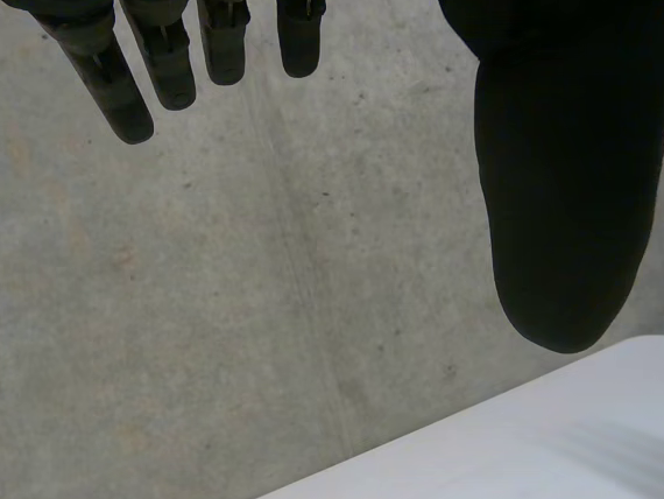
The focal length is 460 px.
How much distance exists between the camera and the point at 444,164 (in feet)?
2.709

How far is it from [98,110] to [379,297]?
52.1 centimetres

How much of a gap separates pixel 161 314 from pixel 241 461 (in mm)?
255

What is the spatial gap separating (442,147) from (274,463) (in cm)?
60.2

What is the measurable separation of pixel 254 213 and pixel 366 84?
299mm

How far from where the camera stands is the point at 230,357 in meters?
0.693

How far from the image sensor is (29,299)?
0.615m

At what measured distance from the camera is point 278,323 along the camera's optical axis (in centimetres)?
71.9

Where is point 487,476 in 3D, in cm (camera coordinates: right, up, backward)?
(20.2, -29.5, -59.6)

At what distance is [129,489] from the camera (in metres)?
0.640

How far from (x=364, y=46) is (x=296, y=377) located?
569mm

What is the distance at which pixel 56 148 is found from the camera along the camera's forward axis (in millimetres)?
635

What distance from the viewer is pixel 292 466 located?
28.01 inches

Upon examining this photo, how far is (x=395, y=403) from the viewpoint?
77.0 centimetres

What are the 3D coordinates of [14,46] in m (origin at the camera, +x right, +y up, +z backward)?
(-0.446, 0.286, -0.625)

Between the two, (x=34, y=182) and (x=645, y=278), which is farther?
(x=645, y=278)

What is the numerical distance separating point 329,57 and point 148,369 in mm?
574

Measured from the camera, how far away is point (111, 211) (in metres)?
0.653

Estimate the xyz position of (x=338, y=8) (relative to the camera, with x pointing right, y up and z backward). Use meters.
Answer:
(0.011, 0.411, -0.780)

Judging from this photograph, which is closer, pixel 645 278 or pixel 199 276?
pixel 199 276
